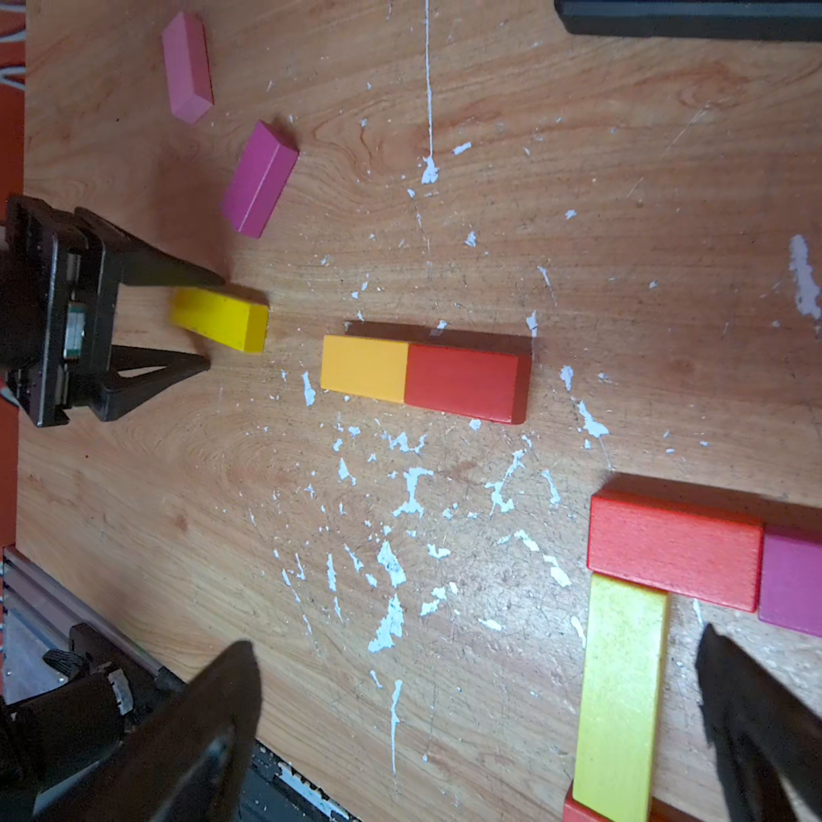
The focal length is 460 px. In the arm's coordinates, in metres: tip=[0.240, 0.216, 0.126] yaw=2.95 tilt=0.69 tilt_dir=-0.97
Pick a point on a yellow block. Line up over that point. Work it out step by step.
Yellow block: at (627, 609)
Spot straight below the gripper: (612, 543)
Error right in the picture ≈ 0.007 m
Error up in the picture ≈ -0.023 m
Picture right, in the arm's axes = (cos(yaw), sin(yaw)) = (cos(2.95), sin(2.95)) = (-0.982, 0.190)
Picture up, in the arm's axes = (-sin(yaw), cos(yaw)) = (-0.190, -0.982)
Move = error right * picture right + error up * picture up = 0.007 * (-0.982, 0.190) + (-0.023) * (-0.190, -0.982) = (-0.003, 0.024) m
Target = tip + move = (0.240, 0.216) + (-0.003, 0.024) = (0.237, 0.240) m
Distance to move = sqrt((-0.003)^2 + 0.024^2) = 0.024 m
Lined up to begin with (within 0.02 m)? 0.024 >= 0.02, so no
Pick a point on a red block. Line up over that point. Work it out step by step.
Red block: at (673, 546)
Spot straight below the gripper: (612, 543)
Error right in the picture ≈ 0.023 m
Error up in the picture ≈ 0.002 m
Picture right, in the arm's axes = (cos(yaw), sin(yaw)) = (cos(2.95), sin(2.95)) = (-0.982, 0.190)
Picture up, in the arm's axes = (-sin(yaw), cos(yaw)) = (-0.190, -0.982)
Move = error right * picture right + error up * picture up = 0.023 * (-0.982, 0.190) + 0.002 * (-0.190, -0.982) = (-0.023, 0.002) m
Target = tip + move = (0.240, 0.216) + (-0.023, 0.002) = (0.217, 0.218) m
Distance to move = sqrt((-0.023)^2 + 0.002^2) = 0.023 m
Lined up to begin with (within 0.02 m)? 0.023 >= 0.02, so no
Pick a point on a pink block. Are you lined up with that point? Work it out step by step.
Pink block: at (267, 161)
Spot straight below the gripper: (612, 543)
Error right in the picture ≈ -0.210 m
Error up in the picture ≈ 0.189 m
Picture right, in the arm's axes = (cos(yaw), sin(yaw)) = (cos(2.95), sin(2.95)) = (-0.982, 0.190)
Picture up, in the arm's axes = (-sin(yaw), cos(yaw)) = (-0.190, -0.982)
Move = error right * picture right + error up * picture up = -0.210 * (-0.982, 0.190) + 0.189 * (-0.190, -0.982) = (0.170, -0.225) m
Target = tip + move = (0.240, 0.216) + (0.170, -0.225) = (0.410, -0.009) m
Distance to move = sqrt(0.170^2 + (-0.225)^2) = 0.282 m
Lined up (within 0.02 m)? 0.282 >= 0.02, so no
